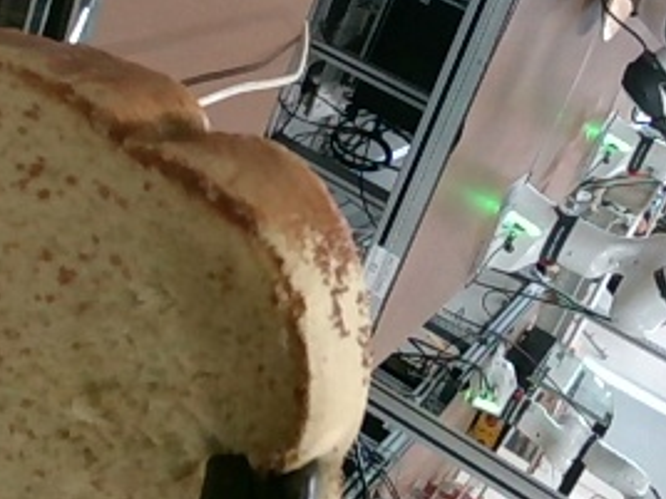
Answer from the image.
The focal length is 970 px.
distance from the surface at 525,232 to the surface at 130,492, in cm?
198 centimetres

How much distance separates the camera from the surface at 130,492, in cm?
16 centimetres

Depth check: which is nearer the camera, the surface at 28,58 or the surface at 592,3?
the surface at 28,58

distance the surface at 162,232 and the surface at 282,376
I need it in cm.
3 centimetres

Next: depth of the surface at 525,232 minus depth of the surface at 282,376. I need it in cm.
194 centimetres

